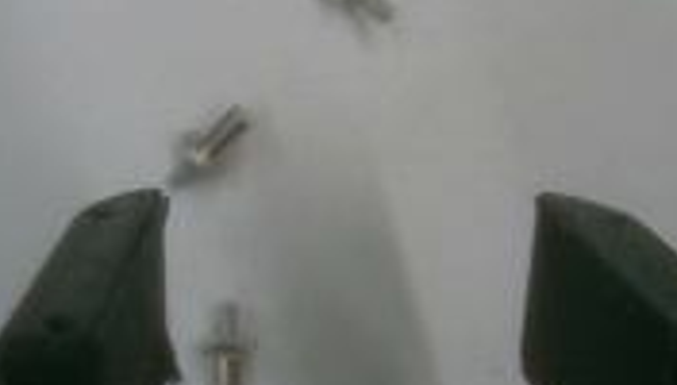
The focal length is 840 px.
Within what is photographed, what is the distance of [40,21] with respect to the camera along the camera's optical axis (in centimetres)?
13.8

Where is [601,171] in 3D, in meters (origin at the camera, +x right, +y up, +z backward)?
(0.045, 0.004, -0.149)

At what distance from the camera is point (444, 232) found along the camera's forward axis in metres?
0.14

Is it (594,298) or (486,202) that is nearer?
(594,298)

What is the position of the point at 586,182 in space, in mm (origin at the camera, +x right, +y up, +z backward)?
(43, 2, -148)

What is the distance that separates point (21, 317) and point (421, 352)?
83 mm

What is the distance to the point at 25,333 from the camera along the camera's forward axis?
0.07 metres

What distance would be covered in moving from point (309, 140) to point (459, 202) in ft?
0.09

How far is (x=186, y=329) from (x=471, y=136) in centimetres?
5.8

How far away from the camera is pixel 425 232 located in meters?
0.14

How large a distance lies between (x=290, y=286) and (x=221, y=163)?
0.077ft

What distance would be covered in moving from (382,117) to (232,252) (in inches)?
1.35

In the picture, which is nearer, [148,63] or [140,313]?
[140,313]

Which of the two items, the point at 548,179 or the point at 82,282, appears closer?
the point at 82,282

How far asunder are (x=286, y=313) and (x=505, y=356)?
0.04 metres

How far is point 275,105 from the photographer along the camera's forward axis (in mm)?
142

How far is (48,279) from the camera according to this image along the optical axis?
0.258 feet

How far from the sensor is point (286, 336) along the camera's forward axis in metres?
0.14

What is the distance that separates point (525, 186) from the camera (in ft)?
0.48

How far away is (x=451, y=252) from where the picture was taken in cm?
14.4

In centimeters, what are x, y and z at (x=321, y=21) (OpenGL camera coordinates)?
(-0.3, 3.0, -14.5)
